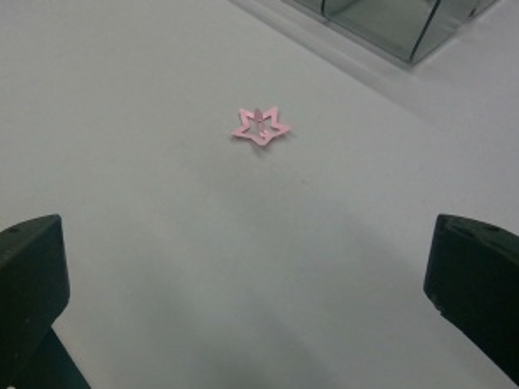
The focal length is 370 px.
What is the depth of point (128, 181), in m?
0.180
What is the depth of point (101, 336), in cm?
14.4
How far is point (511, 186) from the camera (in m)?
0.166
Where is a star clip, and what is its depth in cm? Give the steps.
Location: (270, 128)
Edges: (236, 128), (287, 126)
Size in pixels = √((287 − 236)² + (128 − 126)²) = 51 px
True size ≈ 2.6 cm
Distance = focal length × true size ÷ size in pixels = 370 × 2.6 ÷ 51 = 18.9 cm
